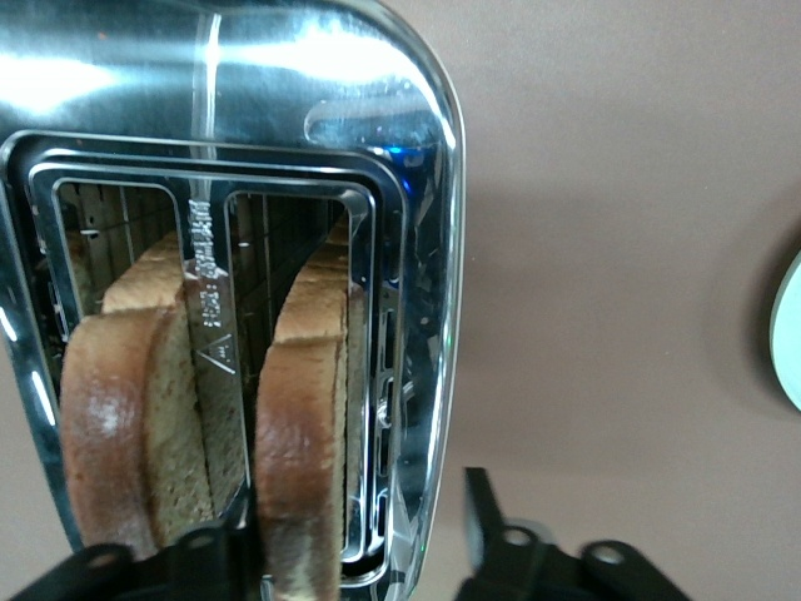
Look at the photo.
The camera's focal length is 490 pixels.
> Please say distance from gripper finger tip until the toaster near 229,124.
about 12.2 cm
